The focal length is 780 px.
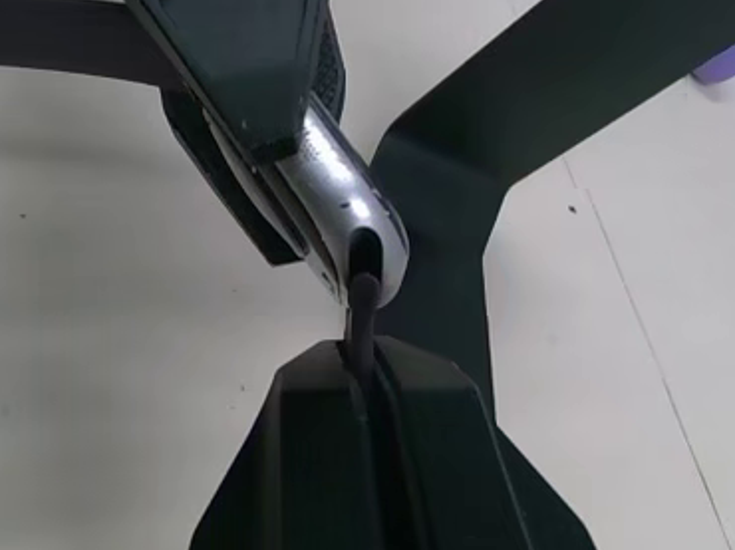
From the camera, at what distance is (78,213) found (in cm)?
18.3

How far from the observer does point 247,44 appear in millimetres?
68

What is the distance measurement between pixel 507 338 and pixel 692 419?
95mm

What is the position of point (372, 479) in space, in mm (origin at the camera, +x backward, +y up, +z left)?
(-67, -17, 0)

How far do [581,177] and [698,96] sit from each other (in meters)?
0.15

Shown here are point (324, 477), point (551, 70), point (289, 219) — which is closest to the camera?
point (324, 477)

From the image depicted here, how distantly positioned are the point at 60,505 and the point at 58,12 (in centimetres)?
10.5

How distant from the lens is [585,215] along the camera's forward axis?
324 mm

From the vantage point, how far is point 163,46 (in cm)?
6.9

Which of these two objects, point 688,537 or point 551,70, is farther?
point 688,537

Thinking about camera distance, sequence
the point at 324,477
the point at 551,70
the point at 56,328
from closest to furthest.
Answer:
the point at 324,477 < the point at 56,328 < the point at 551,70

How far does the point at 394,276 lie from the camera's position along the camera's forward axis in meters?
0.09

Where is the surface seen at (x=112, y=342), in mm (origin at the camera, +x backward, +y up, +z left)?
(-176, -16, 59)

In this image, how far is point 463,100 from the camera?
0.745 ft

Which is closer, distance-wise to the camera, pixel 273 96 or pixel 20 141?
pixel 273 96

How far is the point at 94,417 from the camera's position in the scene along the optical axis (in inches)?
6.56

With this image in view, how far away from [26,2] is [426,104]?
15.2 centimetres

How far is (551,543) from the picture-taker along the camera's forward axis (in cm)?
6.7

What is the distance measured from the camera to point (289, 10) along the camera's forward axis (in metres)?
0.07

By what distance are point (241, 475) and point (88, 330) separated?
0.371 ft

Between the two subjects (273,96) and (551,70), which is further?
(551,70)

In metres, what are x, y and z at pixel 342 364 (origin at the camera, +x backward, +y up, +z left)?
(-0.086, -0.010, 0.003)
